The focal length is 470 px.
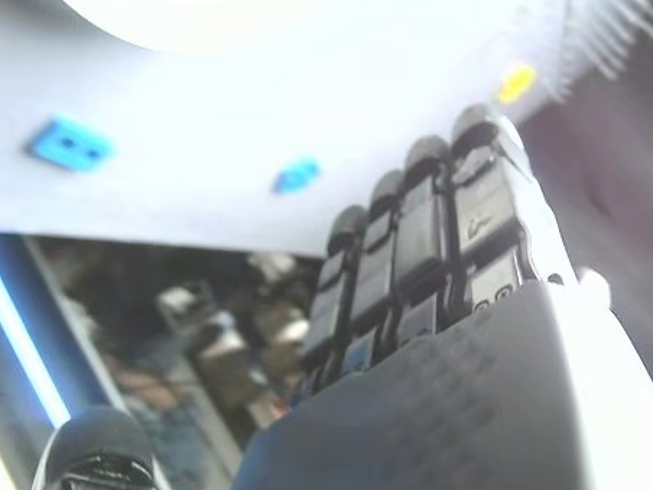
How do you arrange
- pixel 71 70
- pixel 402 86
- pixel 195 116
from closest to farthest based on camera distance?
pixel 71 70
pixel 195 116
pixel 402 86

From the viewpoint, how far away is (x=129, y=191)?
0.387 metres

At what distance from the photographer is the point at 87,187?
0.356 meters

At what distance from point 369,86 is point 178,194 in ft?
0.669

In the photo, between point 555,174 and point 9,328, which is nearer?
point 9,328

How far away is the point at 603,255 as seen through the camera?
0.874 metres

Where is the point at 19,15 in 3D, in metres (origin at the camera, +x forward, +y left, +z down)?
(0.233, 0.140, -0.105)

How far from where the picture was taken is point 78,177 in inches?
13.45

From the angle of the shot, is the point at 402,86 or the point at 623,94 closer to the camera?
the point at 402,86

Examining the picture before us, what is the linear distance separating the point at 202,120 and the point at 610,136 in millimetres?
737

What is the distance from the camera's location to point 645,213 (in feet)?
2.637

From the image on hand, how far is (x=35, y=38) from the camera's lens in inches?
9.72

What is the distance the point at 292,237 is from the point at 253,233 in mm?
106

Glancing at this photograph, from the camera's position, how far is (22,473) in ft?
1.422

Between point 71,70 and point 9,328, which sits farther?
point 9,328

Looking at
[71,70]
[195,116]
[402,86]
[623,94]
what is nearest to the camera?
[71,70]

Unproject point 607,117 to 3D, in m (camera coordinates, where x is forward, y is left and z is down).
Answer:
(0.814, -0.478, -0.216)

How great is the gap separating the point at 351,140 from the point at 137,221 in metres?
0.245

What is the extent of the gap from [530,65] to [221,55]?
517 millimetres

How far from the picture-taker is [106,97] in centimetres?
30.1

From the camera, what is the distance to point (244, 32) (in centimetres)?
32.1

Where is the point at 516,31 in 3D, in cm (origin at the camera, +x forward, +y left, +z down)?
(56.0, -21.7, -24.3)

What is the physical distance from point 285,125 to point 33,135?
20.2 centimetres
